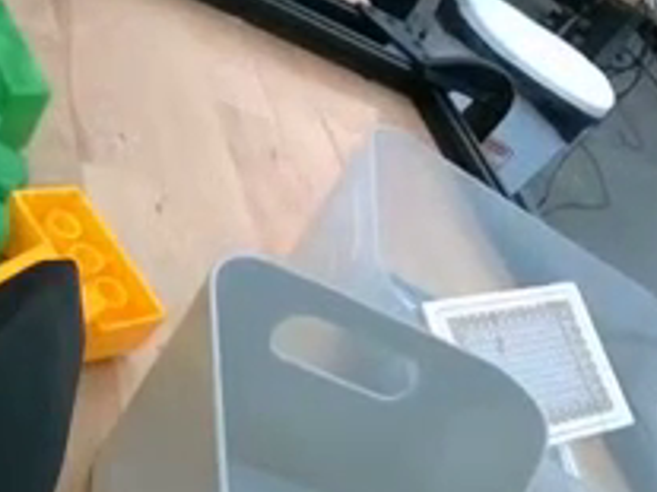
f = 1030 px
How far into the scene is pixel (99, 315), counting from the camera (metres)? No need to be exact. around 0.35 metres
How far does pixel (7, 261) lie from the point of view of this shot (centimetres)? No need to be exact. around 32 centimetres
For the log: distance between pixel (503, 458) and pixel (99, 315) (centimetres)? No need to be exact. around 15 centimetres
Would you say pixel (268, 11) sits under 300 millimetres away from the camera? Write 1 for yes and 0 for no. 0
